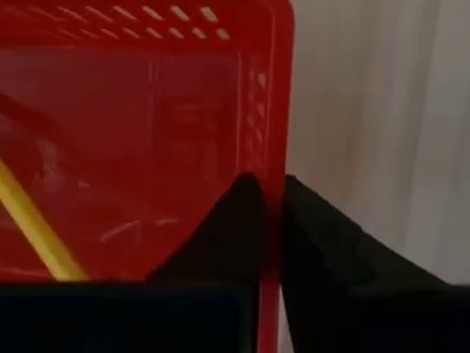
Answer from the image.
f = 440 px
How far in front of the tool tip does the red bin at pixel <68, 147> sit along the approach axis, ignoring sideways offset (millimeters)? The remaining forward travel before the fingers are even with the red bin at pixel <68, 147> is 37mm.
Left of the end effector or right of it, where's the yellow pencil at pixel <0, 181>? In this image, the yellow pencil at pixel <0, 181> sits on the gripper's left.
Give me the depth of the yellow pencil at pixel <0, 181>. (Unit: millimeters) The depth of the yellow pencil at pixel <0, 181> is 132mm.
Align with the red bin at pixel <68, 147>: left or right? To grasp the red bin at pixel <68, 147>, the jaws have to slide left.
